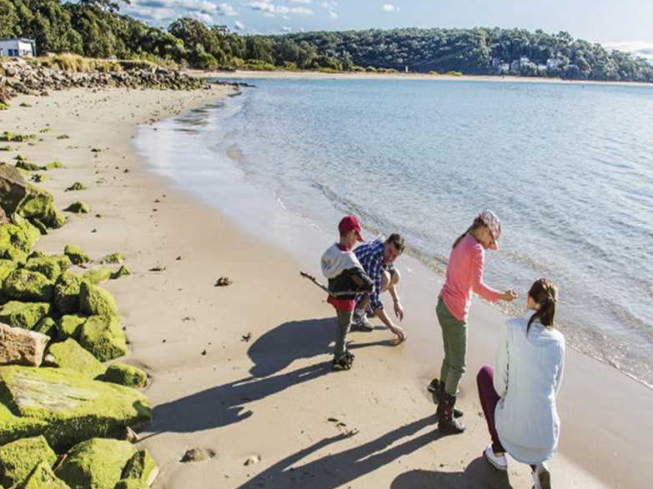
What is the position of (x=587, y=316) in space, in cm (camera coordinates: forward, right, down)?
(905, 424, 116)

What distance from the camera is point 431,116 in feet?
151

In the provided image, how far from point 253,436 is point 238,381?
105cm

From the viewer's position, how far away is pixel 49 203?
37.2 feet

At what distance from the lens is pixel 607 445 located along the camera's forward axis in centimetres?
562

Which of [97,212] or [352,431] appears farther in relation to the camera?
[97,212]

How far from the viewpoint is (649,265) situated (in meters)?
11.4

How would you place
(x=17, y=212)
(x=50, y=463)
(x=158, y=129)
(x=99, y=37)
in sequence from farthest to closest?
(x=99, y=37) > (x=158, y=129) > (x=17, y=212) > (x=50, y=463)

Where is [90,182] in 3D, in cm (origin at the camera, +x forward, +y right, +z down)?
(1545, -641, -170)

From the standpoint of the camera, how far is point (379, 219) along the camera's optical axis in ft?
48.0

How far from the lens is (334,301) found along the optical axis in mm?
6328

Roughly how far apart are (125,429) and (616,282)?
29.6 feet

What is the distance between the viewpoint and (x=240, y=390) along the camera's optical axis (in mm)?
6251

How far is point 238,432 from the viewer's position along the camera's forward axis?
5.51 meters

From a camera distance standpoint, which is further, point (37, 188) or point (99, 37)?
point (99, 37)

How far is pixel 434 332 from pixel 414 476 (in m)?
3.14

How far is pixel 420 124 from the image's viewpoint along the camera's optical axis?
128ft

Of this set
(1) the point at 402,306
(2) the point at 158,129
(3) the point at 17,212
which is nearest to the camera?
(1) the point at 402,306

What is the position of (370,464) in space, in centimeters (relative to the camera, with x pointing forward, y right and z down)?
(513, 40, 200)

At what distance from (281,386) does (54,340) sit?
9.07ft

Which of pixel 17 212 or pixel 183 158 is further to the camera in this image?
pixel 183 158

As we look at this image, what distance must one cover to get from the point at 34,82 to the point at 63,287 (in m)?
38.2

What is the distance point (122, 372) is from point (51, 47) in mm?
76919
